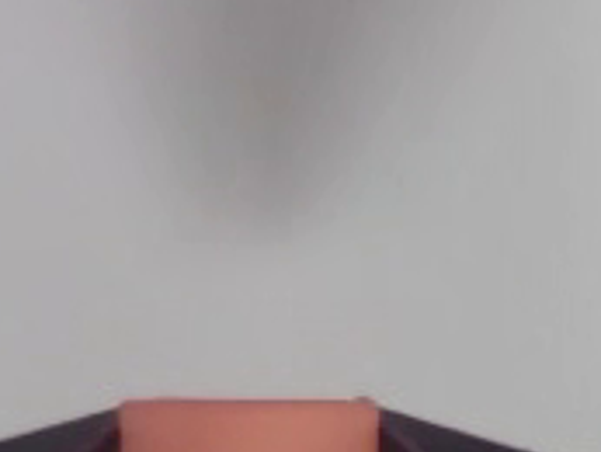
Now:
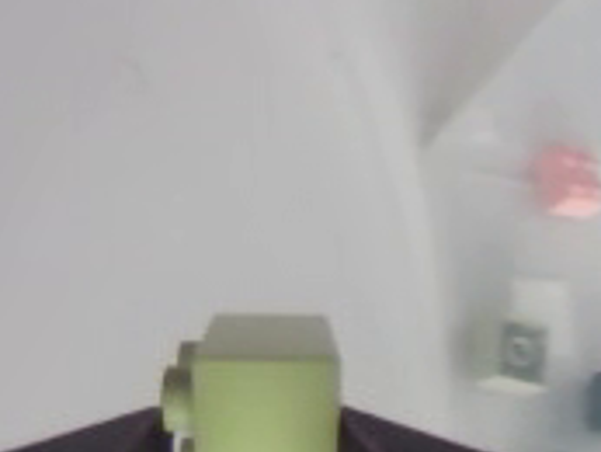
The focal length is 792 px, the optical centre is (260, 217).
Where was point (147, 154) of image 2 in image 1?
out of view
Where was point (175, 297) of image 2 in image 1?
out of view
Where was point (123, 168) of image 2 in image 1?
out of view
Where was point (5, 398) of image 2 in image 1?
out of view
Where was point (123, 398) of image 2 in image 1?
out of view
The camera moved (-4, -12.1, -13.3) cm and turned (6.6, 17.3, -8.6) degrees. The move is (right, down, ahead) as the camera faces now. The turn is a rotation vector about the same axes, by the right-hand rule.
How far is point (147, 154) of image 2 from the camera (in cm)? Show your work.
Same point in image 1: out of view, so can't triangulate
Depth ≈ 33.0 cm
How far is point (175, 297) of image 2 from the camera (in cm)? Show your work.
Same point in image 1: out of view, so can't triangulate
Depth ≈ 31.4 cm
